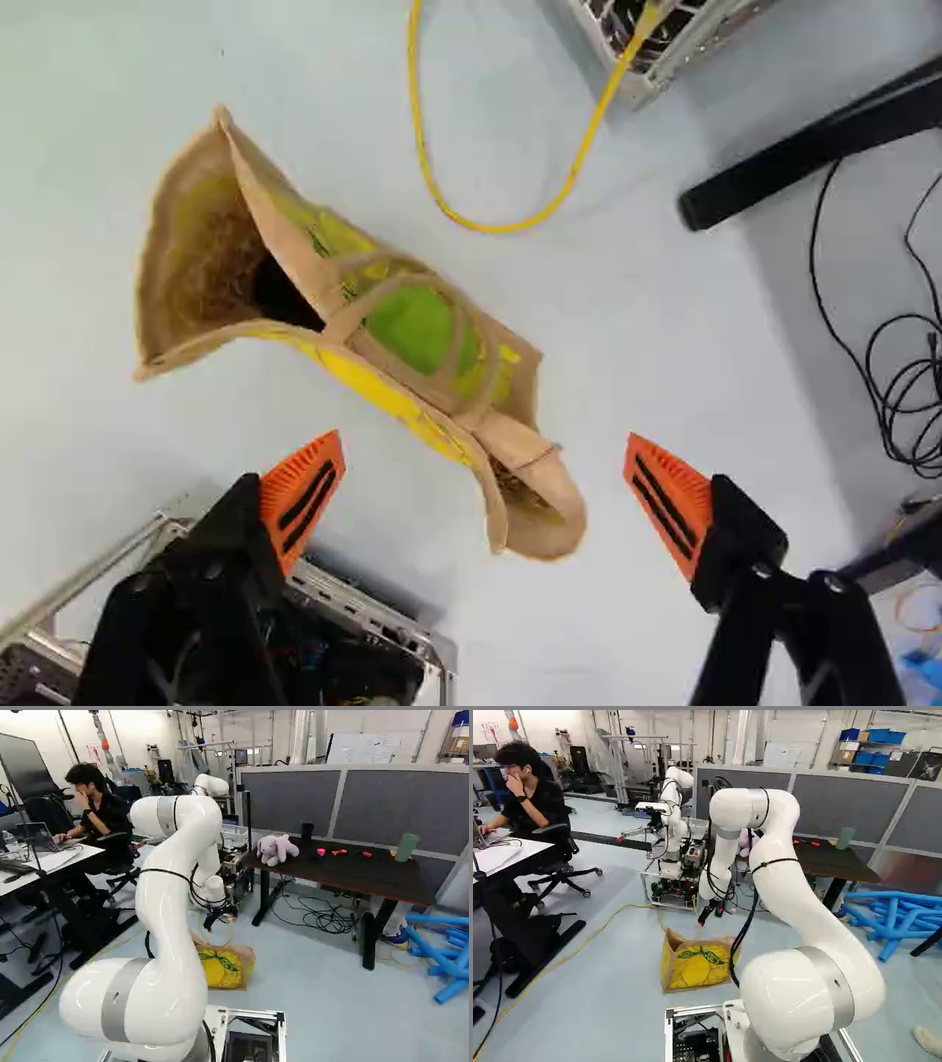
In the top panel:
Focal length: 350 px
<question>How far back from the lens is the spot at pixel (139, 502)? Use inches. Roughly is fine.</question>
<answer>~24 inches</answer>
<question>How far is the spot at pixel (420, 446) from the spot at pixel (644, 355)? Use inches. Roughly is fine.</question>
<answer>~17 inches</answer>
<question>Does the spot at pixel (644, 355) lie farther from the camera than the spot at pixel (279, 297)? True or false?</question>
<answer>true</answer>
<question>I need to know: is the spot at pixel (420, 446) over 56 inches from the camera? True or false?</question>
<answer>false</answer>
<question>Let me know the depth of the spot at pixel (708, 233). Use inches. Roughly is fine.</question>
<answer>~23 inches</answer>
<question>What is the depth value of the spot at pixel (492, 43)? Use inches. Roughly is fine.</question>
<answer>~20 inches</answer>
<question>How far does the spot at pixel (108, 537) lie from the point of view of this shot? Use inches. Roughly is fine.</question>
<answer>~24 inches</answer>
